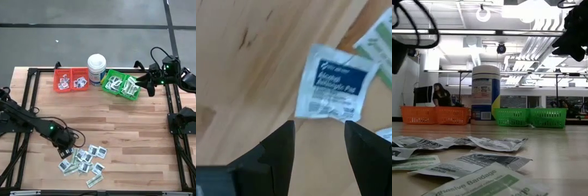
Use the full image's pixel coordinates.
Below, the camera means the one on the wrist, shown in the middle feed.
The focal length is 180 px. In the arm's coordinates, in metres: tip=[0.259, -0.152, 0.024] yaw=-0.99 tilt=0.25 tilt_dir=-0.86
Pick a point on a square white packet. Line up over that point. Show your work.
Square white packet: pixel (333, 90)
Where the gripper would land: (314, 119)
Gap right in the image ≈ 0.013 m
Gap up in the image ≈ 0.021 m
Image right, in the arm's axes = (cos(yaw), sin(yaw)) = (cos(-0.99), sin(-0.99)) = (0.549, -0.836)
Image up, in the arm's axes = (-sin(yaw), cos(yaw)) = (0.836, 0.549)
Move = gap right * image right + gap up * image up = 0.013 * (0.549, -0.836) + 0.021 * (0.836, 0.549) = (0.025, 0.001) m
Goal = tip + move = (0.259, -0.152) + (0.025, 0.001) = (0.284, -0.151) m
Length of the move = sqrt(0.025^2 + 0.001^2) = 0.025 m
Lined up already (within 0.02 m)? 0.025 >= 0.02, so no
